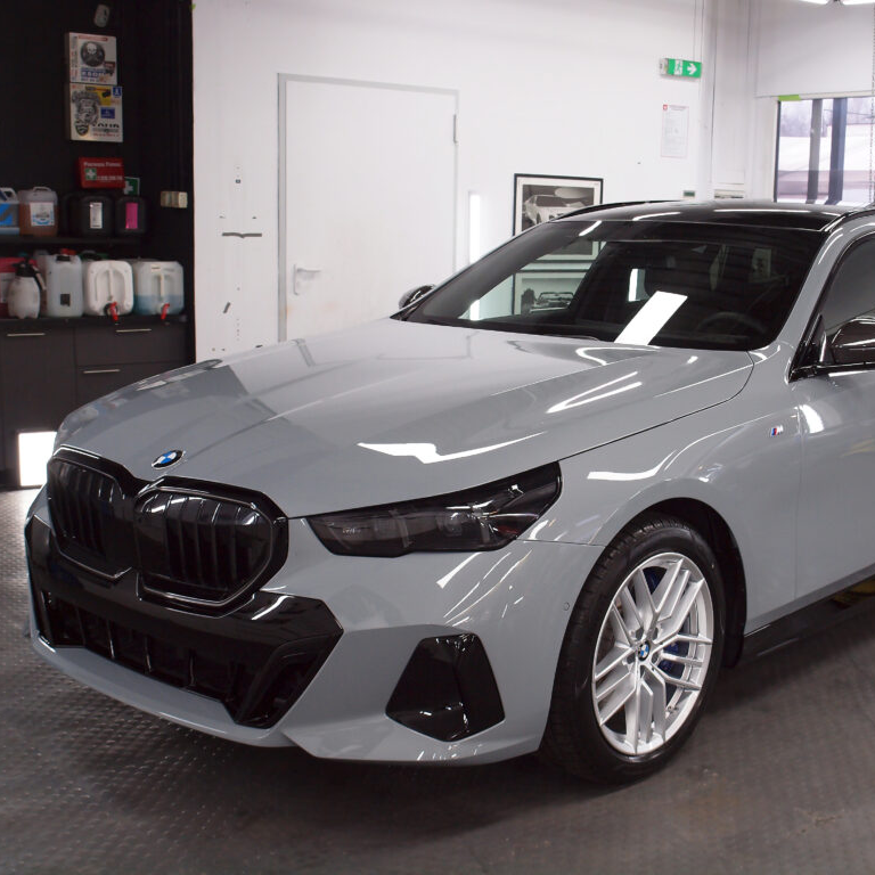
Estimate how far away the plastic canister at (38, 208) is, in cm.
681.1
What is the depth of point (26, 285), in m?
6.69
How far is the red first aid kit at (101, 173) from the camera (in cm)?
709.8
